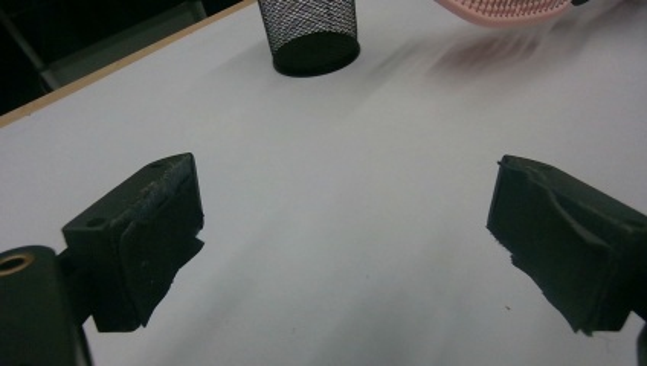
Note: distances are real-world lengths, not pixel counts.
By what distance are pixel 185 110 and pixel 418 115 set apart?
7.63 inches

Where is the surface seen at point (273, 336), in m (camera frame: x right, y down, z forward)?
(-0.020, 0.062, 0.133)

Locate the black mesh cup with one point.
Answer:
(309, 35)

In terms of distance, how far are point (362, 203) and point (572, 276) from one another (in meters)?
0.114

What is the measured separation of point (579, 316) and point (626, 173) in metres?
0.143

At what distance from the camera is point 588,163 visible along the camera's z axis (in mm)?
171

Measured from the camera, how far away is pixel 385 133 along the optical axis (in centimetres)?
21.7

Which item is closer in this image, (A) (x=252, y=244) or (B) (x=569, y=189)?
(B) (x=569, y=189)

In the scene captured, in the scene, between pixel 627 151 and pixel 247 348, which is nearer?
pixel 247 348

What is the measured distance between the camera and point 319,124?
236 mm

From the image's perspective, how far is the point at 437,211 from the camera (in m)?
0.165

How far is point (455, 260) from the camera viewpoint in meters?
0.145

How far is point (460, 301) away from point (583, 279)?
0.073m

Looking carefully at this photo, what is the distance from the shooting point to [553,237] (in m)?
0.071

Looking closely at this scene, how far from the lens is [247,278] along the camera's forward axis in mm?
154

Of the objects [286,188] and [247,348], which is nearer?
[247,348]

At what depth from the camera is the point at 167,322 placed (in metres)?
0.145

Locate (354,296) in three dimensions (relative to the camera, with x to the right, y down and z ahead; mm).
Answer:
(13, 48, 140)
